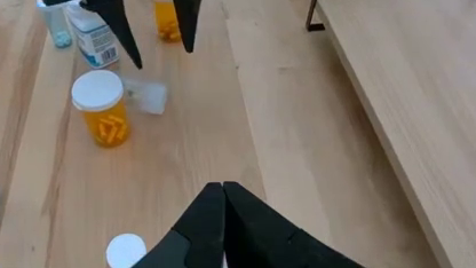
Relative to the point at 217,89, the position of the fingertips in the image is lower.
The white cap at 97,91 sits 24.0 cm from the gripper's fingertips.
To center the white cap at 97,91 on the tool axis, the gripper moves 8.8 cm left and 2.5 cm down.
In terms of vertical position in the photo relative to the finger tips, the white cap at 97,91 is further up.
